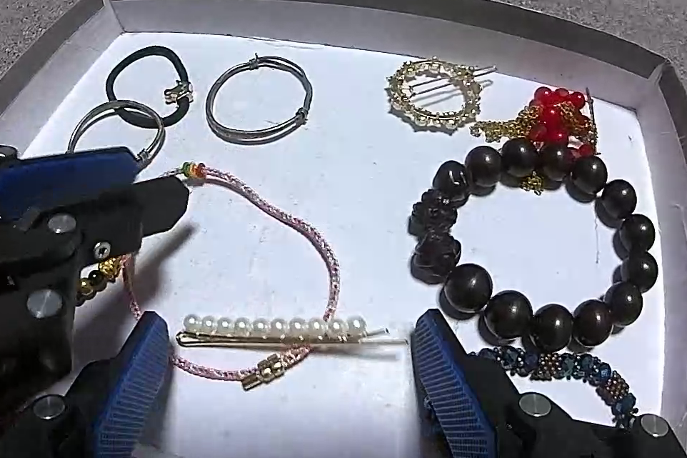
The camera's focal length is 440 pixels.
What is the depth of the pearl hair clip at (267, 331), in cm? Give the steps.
Physical size ≈ 6.2 cm
Opposite edges: (181, 330), (388, 333)
Size in the image = sqrt((388 - 181)^2 + (333 - 330)^2) = 207 px
Distance from the camera = focal length * physical size / size in the image = 440 * 6.2 / 207 = 13.2 cm
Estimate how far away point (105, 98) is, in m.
0.202
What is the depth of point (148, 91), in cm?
19.9
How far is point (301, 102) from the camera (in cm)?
18.2
